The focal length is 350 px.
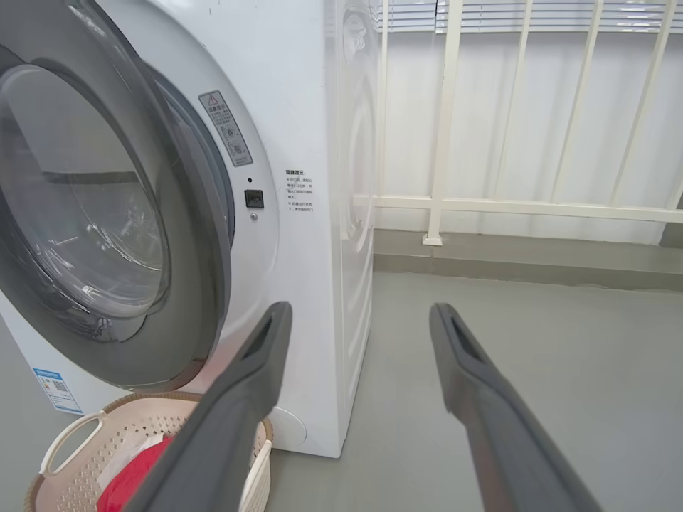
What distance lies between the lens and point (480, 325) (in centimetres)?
100.4

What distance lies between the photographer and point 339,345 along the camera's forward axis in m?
0.524

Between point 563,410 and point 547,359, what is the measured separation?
177 millimetres

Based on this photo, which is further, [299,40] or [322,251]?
[322,251]

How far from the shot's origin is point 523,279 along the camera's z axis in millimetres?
1237

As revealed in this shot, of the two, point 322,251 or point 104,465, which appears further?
point 104,465

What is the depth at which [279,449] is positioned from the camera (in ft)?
1.995

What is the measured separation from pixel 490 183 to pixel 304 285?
1171mm

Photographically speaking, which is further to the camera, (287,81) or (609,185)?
(609,185)

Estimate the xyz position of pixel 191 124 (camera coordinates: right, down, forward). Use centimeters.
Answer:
(-17.5, -15.3, 42.1)

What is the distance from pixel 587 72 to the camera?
3.571 feet

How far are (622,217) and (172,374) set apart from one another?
4.912ft

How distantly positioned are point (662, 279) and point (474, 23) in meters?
1.059

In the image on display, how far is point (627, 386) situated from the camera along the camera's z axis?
2.490 ft

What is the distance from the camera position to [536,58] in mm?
1207

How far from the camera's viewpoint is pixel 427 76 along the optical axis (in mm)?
1283

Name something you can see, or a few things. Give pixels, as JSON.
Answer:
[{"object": "bright red clothes", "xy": [129, 483]}]

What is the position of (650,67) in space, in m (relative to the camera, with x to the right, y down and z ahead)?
(0.938, -0.577, 1.036)
